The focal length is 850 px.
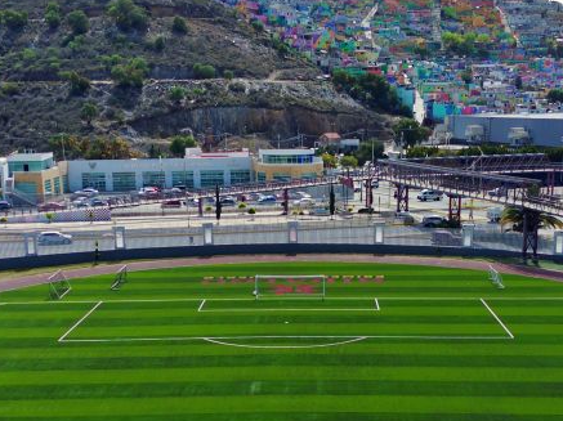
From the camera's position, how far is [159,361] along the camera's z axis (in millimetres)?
46733

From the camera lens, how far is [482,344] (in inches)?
1940

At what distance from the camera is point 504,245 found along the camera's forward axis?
77.2m

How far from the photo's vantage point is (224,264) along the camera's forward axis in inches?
2905

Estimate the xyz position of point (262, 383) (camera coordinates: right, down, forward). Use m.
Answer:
(-0.98, 8.76, 42.59)

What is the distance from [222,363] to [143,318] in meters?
11.8

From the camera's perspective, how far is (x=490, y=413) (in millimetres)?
38285

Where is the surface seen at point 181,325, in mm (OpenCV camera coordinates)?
(-6417, 7356, 54137)

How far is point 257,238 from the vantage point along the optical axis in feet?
260

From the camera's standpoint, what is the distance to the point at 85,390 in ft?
139

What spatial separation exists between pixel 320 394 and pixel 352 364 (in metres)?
4.94

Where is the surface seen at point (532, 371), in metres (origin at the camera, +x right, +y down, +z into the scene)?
(13.26, 8.50, 44.17)

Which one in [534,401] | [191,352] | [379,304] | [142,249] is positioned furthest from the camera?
[142,249]

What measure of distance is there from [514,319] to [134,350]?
24377mm

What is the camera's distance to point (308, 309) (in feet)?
188

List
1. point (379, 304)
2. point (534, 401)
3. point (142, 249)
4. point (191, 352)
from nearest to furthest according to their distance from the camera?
point (534, 401)
point (191, 352)
point (379, 304)
point (142, 249)

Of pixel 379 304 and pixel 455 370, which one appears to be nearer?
pixel 455 370

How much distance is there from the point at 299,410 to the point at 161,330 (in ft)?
54.1

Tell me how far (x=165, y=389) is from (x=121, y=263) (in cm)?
3391

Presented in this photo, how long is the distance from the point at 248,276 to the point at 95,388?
26.9 meters

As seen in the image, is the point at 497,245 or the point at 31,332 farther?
the point at 497,245

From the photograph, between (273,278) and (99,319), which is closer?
(99,319)

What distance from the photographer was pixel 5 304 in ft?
200
